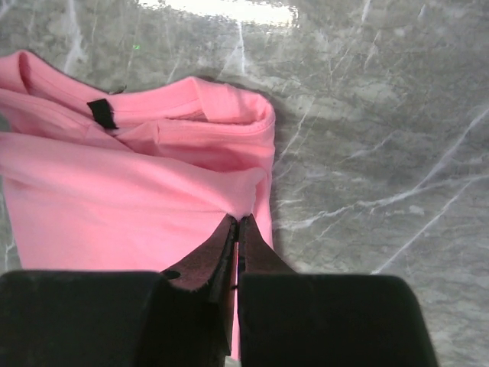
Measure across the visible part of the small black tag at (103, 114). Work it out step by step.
Physical size ≈ 2.0 cm
Endpoints: (96, 100), (110, 129)
Size in the image = √((110 − 96)² + (129 − 100)²) = 32 px
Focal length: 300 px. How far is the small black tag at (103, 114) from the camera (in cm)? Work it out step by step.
Distance = focal length × physical size / size in the image = 300 × 2.0 / 32 = 18.8 cm
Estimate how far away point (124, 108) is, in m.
0.197
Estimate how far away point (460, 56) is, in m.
0.141
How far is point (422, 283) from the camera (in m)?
0.199
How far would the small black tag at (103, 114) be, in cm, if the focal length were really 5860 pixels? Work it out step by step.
Distance = focal length × physical size / size in the image = 5860 × 2.0 / 32 = 366.2 cm
